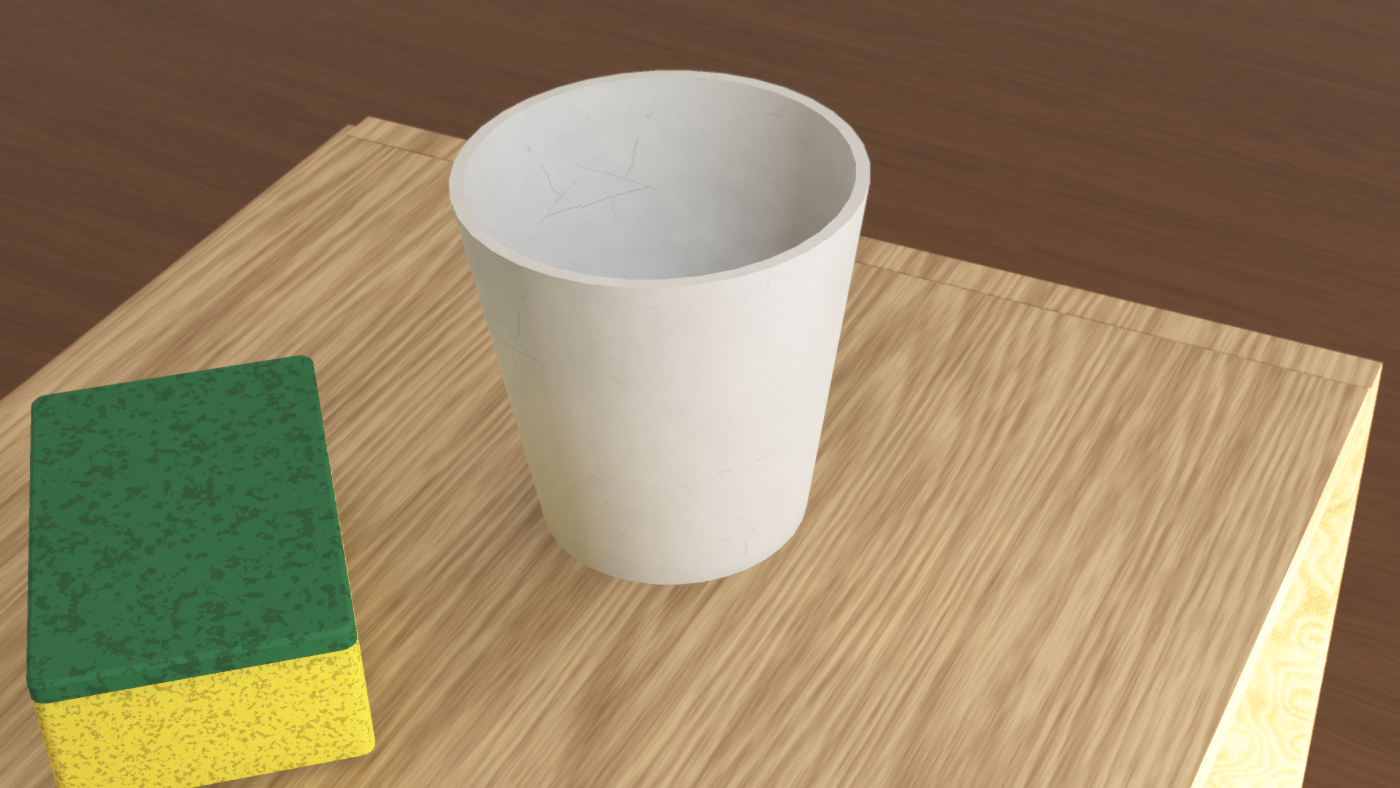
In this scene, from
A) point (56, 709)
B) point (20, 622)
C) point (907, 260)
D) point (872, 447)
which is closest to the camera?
point (56, 709)

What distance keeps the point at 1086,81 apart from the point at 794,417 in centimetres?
158.9

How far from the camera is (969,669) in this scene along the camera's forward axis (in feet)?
1.55

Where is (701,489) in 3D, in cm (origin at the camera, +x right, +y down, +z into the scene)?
(0.0, 2.1, 47.6)

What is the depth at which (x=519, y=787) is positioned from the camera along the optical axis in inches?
17.69

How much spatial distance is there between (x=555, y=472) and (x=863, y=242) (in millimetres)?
158

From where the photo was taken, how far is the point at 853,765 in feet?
1.48

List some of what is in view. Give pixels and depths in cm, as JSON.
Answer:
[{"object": "sponge", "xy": [190, 582], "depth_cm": 44.7}]

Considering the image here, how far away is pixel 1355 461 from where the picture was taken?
0.56 metres

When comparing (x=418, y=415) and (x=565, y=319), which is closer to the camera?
(x=565, y=319)

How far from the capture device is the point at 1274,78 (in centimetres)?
199.7

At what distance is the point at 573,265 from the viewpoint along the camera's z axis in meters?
0.52

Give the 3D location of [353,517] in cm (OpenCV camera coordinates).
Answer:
(-8.2, 2.9, 52.1)

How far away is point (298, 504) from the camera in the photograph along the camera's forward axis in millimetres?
467

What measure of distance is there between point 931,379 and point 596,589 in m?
0.11

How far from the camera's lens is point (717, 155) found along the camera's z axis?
511 mm

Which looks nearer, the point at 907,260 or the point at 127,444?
the point at 127,444

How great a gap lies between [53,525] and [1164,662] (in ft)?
0.79
